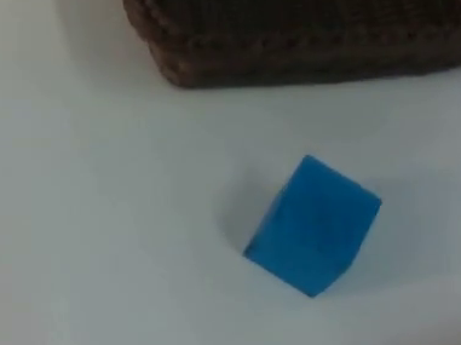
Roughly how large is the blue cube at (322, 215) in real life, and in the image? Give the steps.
Physical span ~ 6.8 cm
Edges: (283, 280), (346, 178)
Apparent span = sqrt((346 - 283)**2 + (280 - 178)**2) = 120 px
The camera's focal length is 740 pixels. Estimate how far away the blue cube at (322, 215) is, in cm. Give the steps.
Depth = focal length * physical span / apparent span = 740 * 6.8 / 120 = 41.9 cm
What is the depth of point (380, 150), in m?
0.487
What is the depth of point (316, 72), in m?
0.451
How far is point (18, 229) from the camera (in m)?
0.415
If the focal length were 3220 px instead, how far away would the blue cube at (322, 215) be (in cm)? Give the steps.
Depth = focal length * physical span / apparent span = 3220 * 6.8 / 120 = 182.5 cm
